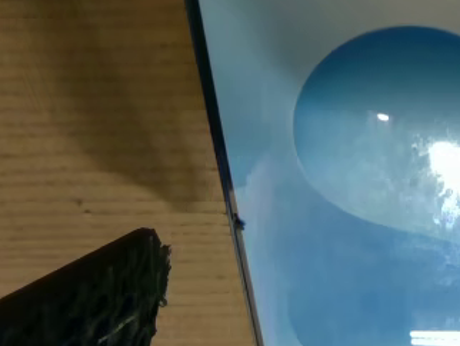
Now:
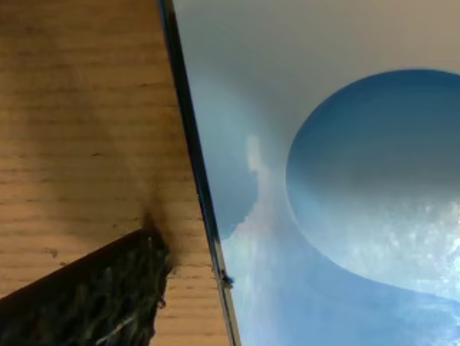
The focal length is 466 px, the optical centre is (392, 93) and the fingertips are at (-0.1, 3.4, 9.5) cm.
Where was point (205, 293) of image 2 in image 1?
[217, 239]
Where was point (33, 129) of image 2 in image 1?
[61, 85]
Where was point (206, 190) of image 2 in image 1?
[222, 146]
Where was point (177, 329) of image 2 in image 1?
[192, 273]
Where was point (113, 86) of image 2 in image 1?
[136, 45]
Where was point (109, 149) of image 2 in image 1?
[132, 103]
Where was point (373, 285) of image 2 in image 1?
[370, 226]
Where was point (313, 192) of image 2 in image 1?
[317, 141]
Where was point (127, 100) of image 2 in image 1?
[149, 59]
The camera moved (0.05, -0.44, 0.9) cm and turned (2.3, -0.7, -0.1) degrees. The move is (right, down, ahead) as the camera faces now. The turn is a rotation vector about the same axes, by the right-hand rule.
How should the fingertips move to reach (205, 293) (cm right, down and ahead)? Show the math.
Match in image 1: (217, 239)
Lens distortion: small
With the camera's turn undone = (217, 239) rotated by (-2.3, 0.7, 0.1) degrees = (221, 259)
Shift in y = 259 - 293 = -34 px
Pixels from centre = 259 - 93 = 166 px
Depth = (focal length · move down - pixels from centre · move ahead) / shift = (466 · (-0.44) - 166 · 0.9) / (-34) = (-205.04 - 149.4) / (-34) = -354.44 / (-34) = 10.4 cm
Right of the camera = (x - centre x) · depth / focal length = (205 - 392) · 10.4 / 466 = -4.2 cm
Down from the camera = (y - centre y) · depth / focal length = (293 - 93) · 10.4 / 466 = 4.5 cm
Offset = (right, down, depth) - fingertips = (-4.2, 4.5, 10.4) - (-0.1, 3.4, 9.5) = (-4.1, 1.1, 0.9) cm
Between the fingers? maybe
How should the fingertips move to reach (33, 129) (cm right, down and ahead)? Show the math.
Match in image 1: (61, 85)
Lens distortion: small
With the camera's turn undone = (61, 85) rotated by (-2.3, 0.7, 0.1) degrees = (69, 103)
Shift in x = 69 - 33 = 36 px
Pixels from centre = 69 - 392 = -323 px
Depth = (focal length · move right - pixels from centre · move ahead) / shift = (466 · 0.05 - (-323) · 0.9) / 36 = (23.3 - (-290.7)) / 36 = 314 / 36 = 8.7 cm
Right of the camera = (x - centre x) · depth / focal length = (33 - 392) · 8.7 / 466 = -6.7 cm
Down from the camera = (y - centre y) · depth / focal length = (129 - 93) · 8.7 / 466 = 0.7 cm
Offset = (right, down, depth) - fingertips = (-6.7, 0.7, 8.7) - (-0.1, 3.4, 9.5) = (-6.6, -2.7, -0.8) cm
Between the fingers? no
